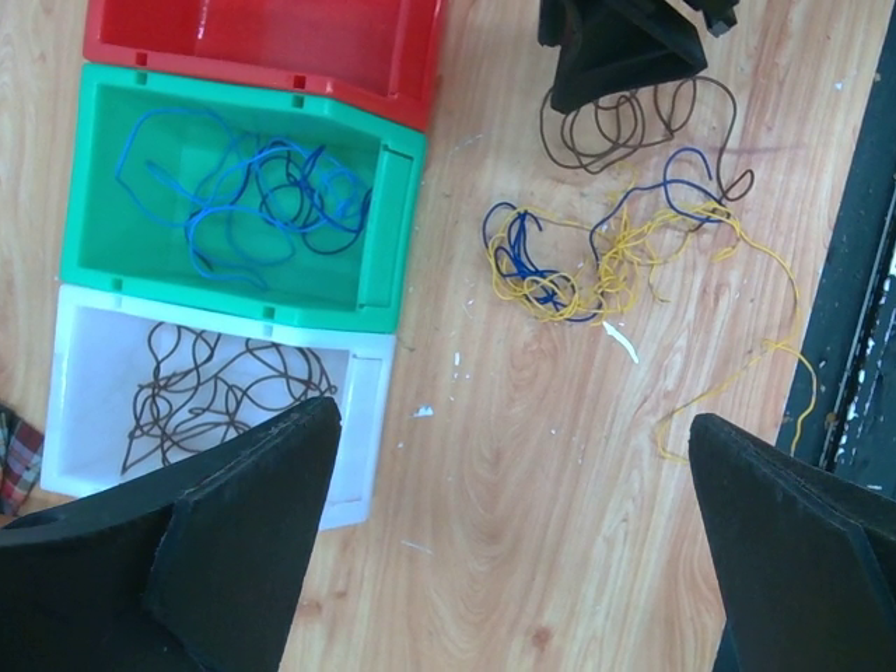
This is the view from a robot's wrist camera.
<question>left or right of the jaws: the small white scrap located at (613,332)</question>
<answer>Right</answer>
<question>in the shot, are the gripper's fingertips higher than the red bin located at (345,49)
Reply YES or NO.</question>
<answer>NO</answer>
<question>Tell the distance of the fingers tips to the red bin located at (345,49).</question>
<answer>33.2 centimeters</answer>
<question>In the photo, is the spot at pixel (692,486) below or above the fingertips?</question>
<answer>Below</answer>
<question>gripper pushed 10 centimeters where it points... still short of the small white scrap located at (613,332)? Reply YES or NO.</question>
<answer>YES</answer>
